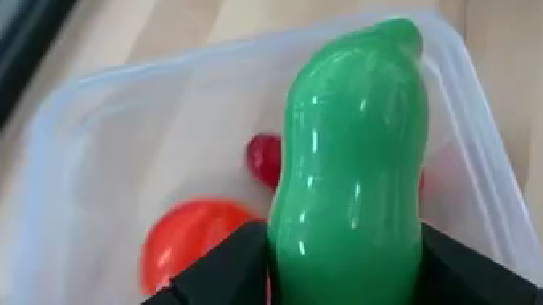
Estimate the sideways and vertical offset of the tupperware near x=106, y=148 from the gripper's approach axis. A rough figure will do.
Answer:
left by 11 cm, down by 4 cm
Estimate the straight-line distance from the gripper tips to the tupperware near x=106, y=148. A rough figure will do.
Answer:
21 cm
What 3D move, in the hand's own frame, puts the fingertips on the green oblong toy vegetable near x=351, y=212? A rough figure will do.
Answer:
right by 0 cm, up by 2 cm, back by 2 cm
